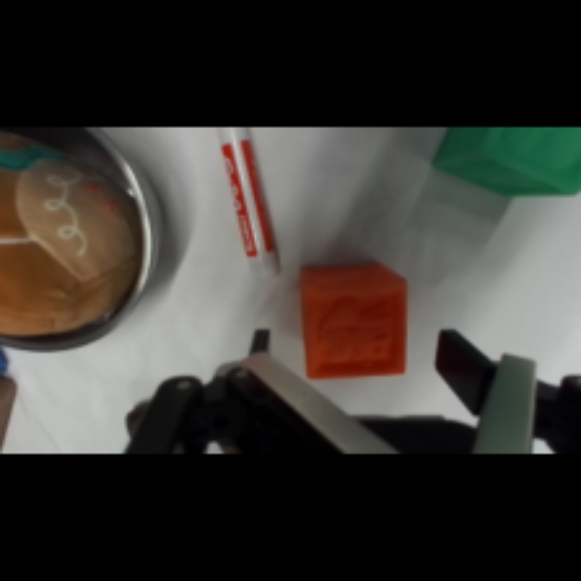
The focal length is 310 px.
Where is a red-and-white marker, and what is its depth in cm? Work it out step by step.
Location: (250, 198)
Edge pixels: (235, 204), (263, 197)
Apparent size = sqrt((263 - 235)**2 + (204 - 197)**2) = 29 px
Physical size ~ 1.7 cm
Depth = focal length * physical size / apparent size = 310 * 1.7 / 29 = 18.2 cm
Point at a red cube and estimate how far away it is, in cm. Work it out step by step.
Location: (354, 320)
Edge pixels: (302, 320), (405, 320)
Apparent size = 405 - 302 = 103 px
Physical size ~ 5.6 cm
Depth = focal length * physical size / apparent size = 310 * 5.6 / 103 = 16.9 cm
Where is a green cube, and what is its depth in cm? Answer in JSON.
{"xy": [512, 159], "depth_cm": 14.8}
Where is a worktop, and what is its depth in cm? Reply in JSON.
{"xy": [195, 351], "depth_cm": 23.0}
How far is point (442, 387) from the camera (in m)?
0.239
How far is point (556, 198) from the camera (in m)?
0.203
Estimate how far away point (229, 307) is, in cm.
22.1
